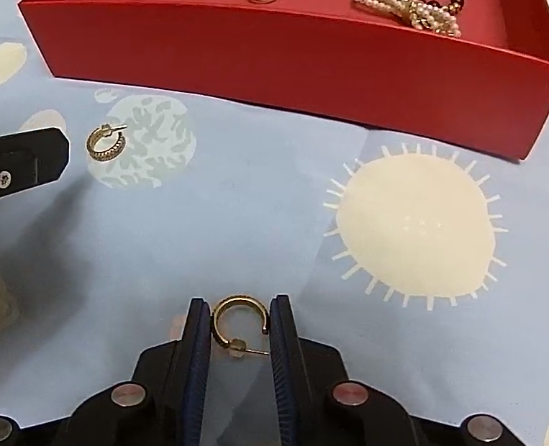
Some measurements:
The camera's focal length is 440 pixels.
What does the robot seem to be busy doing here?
Picking up a hoop earring

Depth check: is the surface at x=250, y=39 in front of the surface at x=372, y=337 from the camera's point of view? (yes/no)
No.

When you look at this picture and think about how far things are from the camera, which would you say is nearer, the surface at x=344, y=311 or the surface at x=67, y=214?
The surface at x=344, y=311 is in front.

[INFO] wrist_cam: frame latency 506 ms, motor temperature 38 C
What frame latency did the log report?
506 ms

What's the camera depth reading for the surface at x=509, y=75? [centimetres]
It's about 13.3 centimeters away.

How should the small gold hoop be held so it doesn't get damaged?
Grip it lightly, without bending the thin post

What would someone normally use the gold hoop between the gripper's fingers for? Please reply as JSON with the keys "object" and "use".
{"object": "gold hoop earring", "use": "worn on the ear as jewelry"}

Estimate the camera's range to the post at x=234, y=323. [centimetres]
About 14.1 centimeters from the camera.

